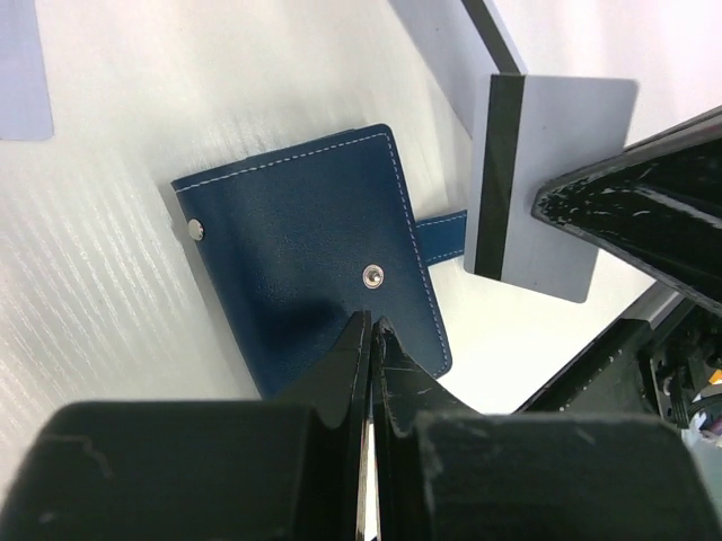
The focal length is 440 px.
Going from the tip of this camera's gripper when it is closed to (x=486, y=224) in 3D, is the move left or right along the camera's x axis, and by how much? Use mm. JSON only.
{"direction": "right", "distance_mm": 49}

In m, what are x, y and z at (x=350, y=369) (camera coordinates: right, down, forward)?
(-0.004, 0.021, 0.096)

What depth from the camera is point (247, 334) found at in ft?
0.465

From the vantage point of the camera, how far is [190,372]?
0.146 metres

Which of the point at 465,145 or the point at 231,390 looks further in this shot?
the point at 465,145

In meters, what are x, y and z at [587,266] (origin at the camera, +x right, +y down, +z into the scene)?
(0.085, -0.002, 0.170)

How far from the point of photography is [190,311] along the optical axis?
14.5 cm

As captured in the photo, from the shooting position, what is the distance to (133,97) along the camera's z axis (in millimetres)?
131

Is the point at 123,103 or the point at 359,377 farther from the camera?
the point at 123,103

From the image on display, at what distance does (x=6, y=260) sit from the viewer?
118 millimetres

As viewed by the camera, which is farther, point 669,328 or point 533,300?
point 669,328

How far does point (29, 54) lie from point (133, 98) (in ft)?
0.084

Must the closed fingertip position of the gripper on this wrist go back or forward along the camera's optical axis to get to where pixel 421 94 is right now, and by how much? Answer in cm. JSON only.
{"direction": "forward", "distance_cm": 3.8}

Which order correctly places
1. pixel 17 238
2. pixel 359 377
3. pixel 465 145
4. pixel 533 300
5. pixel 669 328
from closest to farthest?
pixel 359 377, pixel 17 238, pixel 465 145, pixel 533 300, pixel 669 328

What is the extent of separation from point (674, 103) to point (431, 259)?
0.242 metres

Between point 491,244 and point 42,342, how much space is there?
6.35 inches

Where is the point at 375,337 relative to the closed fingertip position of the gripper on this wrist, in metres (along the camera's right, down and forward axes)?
(0.001, -0.001, -0.028)

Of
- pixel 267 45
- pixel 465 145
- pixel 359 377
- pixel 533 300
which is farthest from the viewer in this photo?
pixel 533 300

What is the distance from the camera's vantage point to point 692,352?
12.42 inches

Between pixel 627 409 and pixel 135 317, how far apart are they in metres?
0.305

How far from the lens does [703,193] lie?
12.9 cm

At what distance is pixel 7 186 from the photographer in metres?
0.117

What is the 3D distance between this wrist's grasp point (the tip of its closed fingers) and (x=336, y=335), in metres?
0.015

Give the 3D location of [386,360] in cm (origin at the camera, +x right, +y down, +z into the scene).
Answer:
(0.4, 2.0, 10.1)

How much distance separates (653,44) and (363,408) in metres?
0.325

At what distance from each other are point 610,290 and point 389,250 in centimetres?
18.4

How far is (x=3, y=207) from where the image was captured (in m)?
0.117
